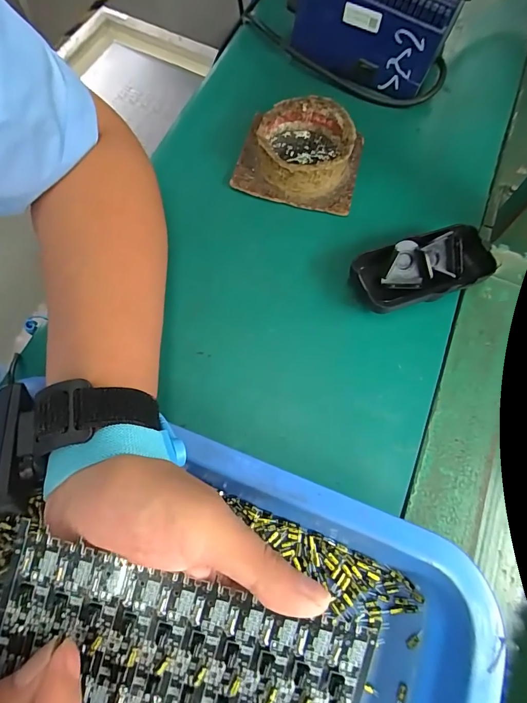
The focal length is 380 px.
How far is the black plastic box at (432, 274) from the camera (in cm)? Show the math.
Opposite edges: (356, 291), (486, 248)
Actual size ~ 11.2 cm
Apparent size = sqrt((486 - 356)**2 + (291 - 248)**2) = 137 px
Distance = focal length * actual size / apparent size = 380 * 11.2 / 137 = 31.1 cm
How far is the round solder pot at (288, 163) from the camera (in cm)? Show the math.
Opposite edges: (246, 137), (358, 165)
Actual size ~ 10.5 cm
Apparent size = sqrt((358 - 246)**2 + (165 - 137)**2) = 115 px
Distance = focal length * actual size / apparent size = 380 * 10.5 / 115 = 34.7 cm
